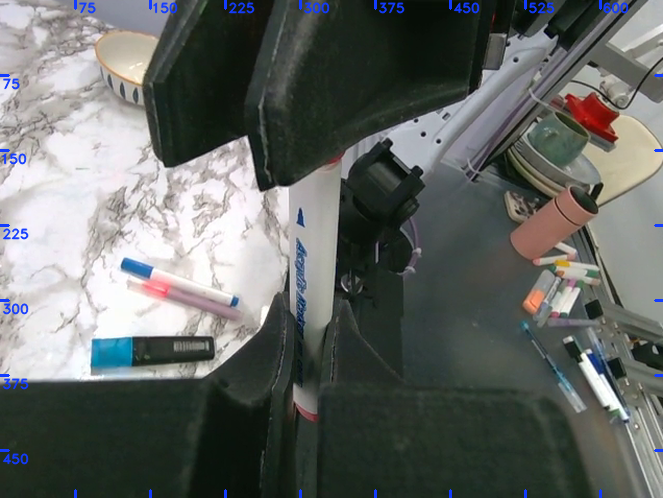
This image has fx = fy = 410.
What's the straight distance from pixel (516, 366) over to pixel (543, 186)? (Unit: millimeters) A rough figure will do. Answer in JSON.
{"value_mm": 432}
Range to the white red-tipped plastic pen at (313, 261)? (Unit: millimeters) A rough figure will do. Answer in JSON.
{"value_mm": 108}
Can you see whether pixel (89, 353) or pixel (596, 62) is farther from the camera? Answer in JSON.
{"value": "pixel (596, 62)"}
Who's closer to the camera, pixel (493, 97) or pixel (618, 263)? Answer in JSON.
{"value": "pixel (493, 97)"}
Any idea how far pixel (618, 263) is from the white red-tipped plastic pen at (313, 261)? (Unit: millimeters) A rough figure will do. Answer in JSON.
{"value_mm": 2673}
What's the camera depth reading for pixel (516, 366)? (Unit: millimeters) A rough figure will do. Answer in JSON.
{"value_mm": 565}
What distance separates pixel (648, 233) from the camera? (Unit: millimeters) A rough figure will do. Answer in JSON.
{"value_mm": 2112}
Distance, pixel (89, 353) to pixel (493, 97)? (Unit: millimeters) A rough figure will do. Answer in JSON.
{"value_mm": 464}
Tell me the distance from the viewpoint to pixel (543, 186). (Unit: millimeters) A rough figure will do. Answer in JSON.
{"value_mm": 830}
